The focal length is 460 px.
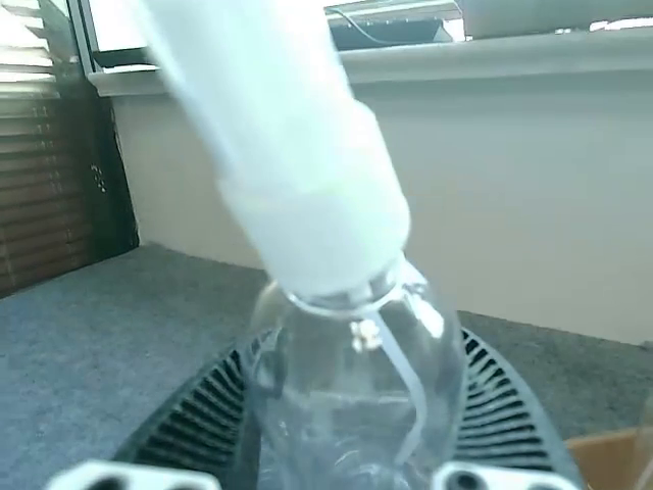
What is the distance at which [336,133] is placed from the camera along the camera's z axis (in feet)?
0.22

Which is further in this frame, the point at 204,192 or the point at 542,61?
the point at 204,192

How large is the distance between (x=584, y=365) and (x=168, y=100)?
0.60 m

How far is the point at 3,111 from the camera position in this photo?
0.61 m

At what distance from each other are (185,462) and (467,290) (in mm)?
456

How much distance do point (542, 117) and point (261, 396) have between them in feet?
1.31

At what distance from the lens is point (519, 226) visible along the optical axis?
1.488 feet

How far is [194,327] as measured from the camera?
0.52 meters

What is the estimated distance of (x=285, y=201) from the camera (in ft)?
0.22

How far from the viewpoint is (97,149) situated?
716mm

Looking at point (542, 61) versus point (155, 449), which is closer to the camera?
point (155, 449)

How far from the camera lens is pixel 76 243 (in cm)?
72.0

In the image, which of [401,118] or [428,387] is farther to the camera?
[401,118]

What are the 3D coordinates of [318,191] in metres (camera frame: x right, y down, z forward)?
(-0.003, -0.008, 0.068)

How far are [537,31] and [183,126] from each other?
0.47m

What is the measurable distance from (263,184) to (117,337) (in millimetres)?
513

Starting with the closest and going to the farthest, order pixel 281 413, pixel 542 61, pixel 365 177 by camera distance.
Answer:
1. pixel 365 177
2. pixel 281 413
3. pixel 542 61

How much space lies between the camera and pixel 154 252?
2.502 ft

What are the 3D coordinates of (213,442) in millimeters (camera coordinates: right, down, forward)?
(-24, 38, 89)

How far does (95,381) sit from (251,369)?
1.335ft

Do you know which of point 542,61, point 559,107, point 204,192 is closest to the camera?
point 542,61

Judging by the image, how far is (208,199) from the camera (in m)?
0.68

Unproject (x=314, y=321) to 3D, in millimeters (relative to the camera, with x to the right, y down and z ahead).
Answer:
(-5, 14, 87)
